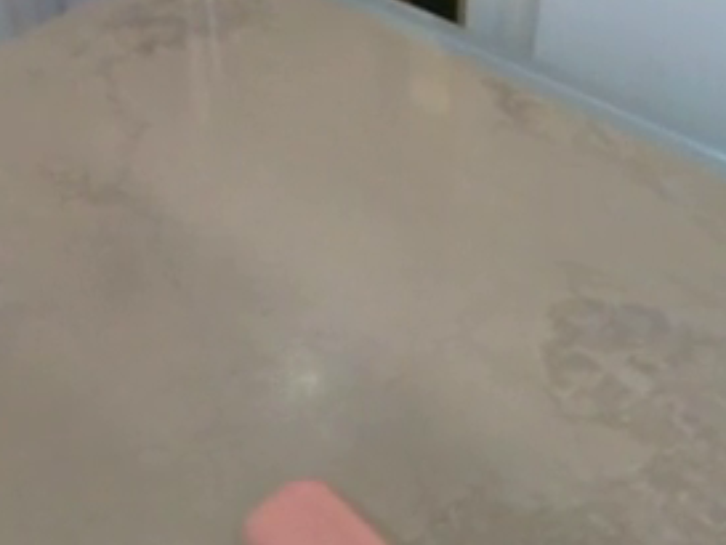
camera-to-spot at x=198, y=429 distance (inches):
19.4
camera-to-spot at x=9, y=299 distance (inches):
21.7
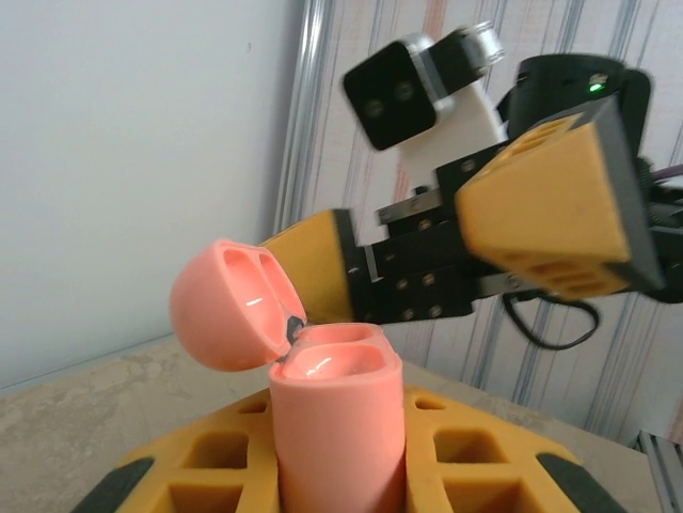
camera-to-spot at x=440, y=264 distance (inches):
7.7
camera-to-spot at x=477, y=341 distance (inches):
30.1
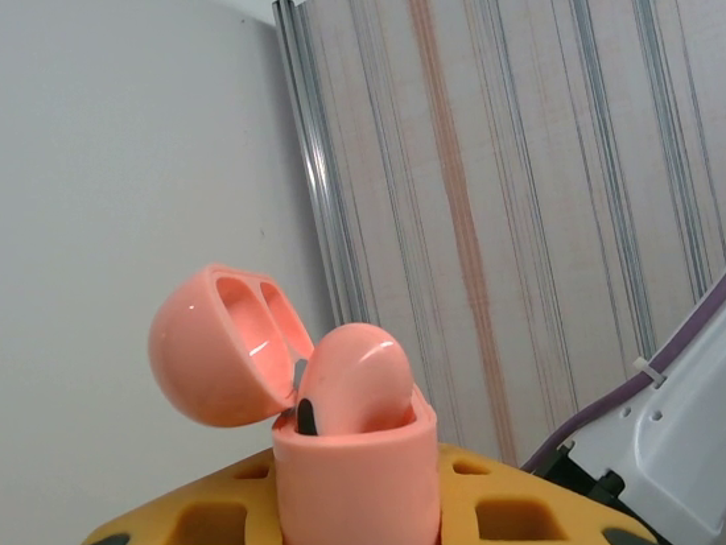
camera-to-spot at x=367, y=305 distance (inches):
37.1
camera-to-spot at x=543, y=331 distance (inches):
30.4
